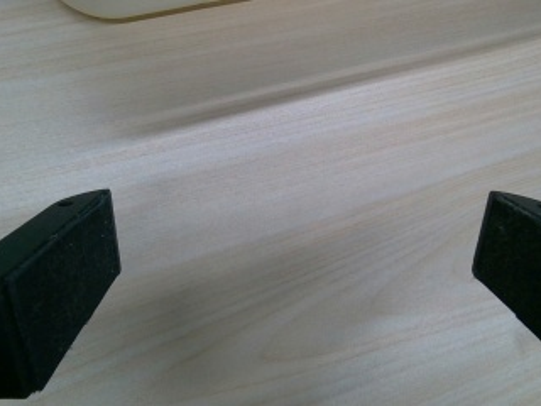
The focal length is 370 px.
Question: Estimate the distance from the camera to the spot at pixel (440, 251).
Answer: Roughly 14.5 centimetres.

Question: I'd like the distance from the camera to the spot at pixel (188, 85).
Answer: Roughly 14.4 centimetres.

Question: Which of the two, the spot at pixel (332, 19) or the spot at pixel (125, 80), is further from the camera?
Answer: The spot at pixel (332, 19).

Question: How far into the scene is the spot at pixel (180, 291), counting from the camera?
Answer: Roughly 12.5 centimetres.

Question: At what distance from the camera does the spot at pixel (513, 254) appear?
Answer: Roughly 8.2 centimetres.

Question: distance from camera to the spot at pixel (220, 132)?
Answer: Roughly 14.2 centimetres.

Question: How distant is the spot at pixel (332, 19) from the spot at pixel (220, 132)?
Answer: Roughly 7.6 centimetres.

